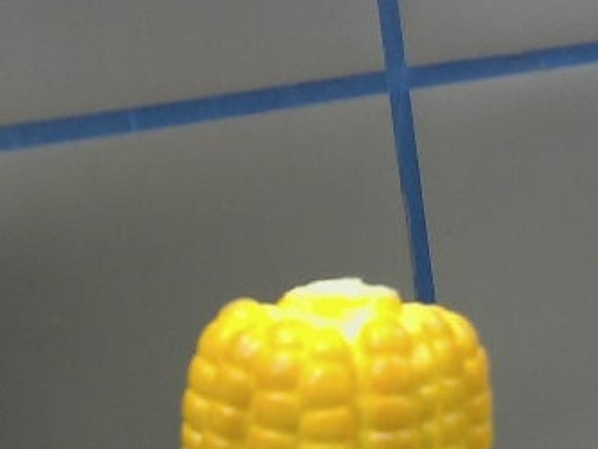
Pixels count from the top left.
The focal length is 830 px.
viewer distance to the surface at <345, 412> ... 0.113 m.
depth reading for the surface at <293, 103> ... 0.355 m.
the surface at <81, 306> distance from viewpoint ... 0.329 m.
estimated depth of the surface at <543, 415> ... 0.398 m.
